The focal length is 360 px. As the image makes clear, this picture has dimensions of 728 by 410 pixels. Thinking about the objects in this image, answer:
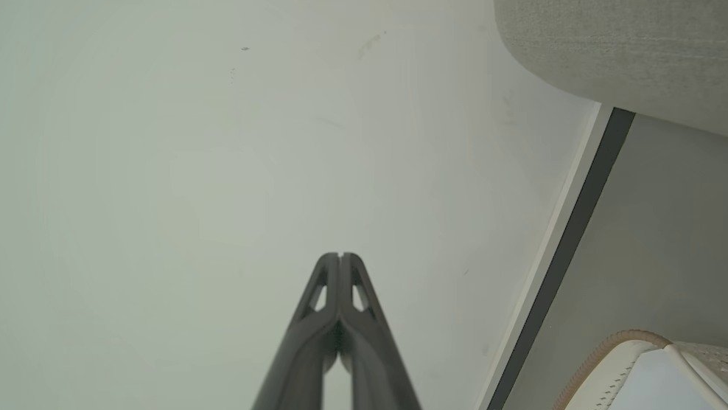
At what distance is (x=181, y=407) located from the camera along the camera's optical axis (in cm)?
73.8

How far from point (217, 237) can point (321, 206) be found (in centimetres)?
18.7

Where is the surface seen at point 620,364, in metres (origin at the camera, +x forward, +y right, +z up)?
(0.435, 0.321, -0.199)

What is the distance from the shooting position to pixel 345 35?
504 mm

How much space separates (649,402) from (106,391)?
0.965 metres

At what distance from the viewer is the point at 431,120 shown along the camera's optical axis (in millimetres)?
565

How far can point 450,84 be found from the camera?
1.794 ft

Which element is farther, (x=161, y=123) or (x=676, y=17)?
(x=161, y=123)

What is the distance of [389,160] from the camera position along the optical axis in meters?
0.580

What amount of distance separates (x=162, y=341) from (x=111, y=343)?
99mm

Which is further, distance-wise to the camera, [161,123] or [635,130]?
[635,130]

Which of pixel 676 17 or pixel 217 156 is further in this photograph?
pixel 217 156

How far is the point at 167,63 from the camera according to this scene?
1.596 ft

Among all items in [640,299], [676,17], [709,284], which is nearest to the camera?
[676,17]

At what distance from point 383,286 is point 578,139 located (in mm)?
414

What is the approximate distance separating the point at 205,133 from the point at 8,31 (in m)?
0.275

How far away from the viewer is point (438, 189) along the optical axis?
611mm

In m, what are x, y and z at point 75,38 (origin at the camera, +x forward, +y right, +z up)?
(0.459, -0.381, 0.221)

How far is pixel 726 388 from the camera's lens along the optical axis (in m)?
0.300

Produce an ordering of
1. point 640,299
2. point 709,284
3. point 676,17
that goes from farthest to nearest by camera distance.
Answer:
point 640,299
point 709,284
point 676,17

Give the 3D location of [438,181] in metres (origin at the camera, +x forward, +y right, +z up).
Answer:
(0.605, 0.122, 0.039)

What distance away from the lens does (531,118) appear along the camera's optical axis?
58.3cm

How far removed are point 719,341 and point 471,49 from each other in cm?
49.8
